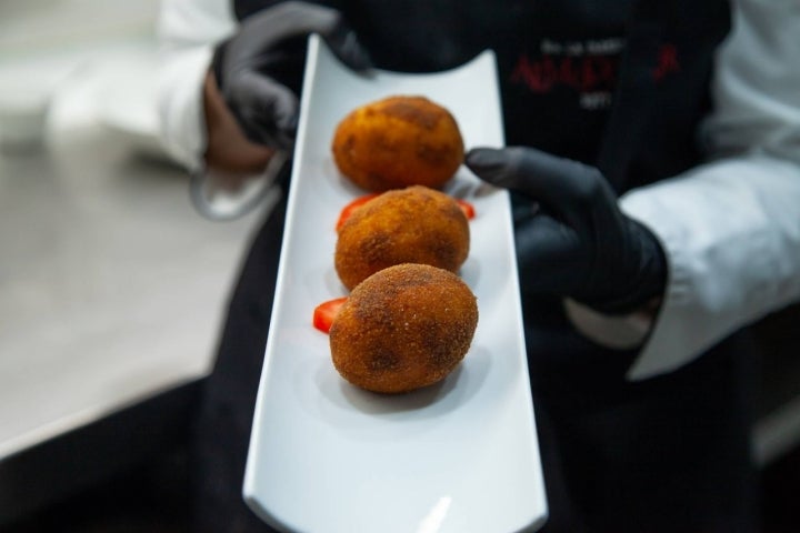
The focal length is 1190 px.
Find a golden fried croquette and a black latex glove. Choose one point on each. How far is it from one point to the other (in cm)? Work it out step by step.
Golden fried croquette: at (403, 329), depth ~ 55.1 cm
Black latex glove: at (575, 232), depth ~ 66.3 cm
Gap in the image plane ~ 10.7 cm
Depth gap = 66.3 - 55.1 = 11.2 cm
Distance = sqrt(gap in the image plane**2 + depth gap**2) = sqrt(10.7**2 + 11.2**2) = 15.5 cm
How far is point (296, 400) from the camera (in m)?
0.528
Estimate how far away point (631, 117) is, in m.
0.709
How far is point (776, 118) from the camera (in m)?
0.745
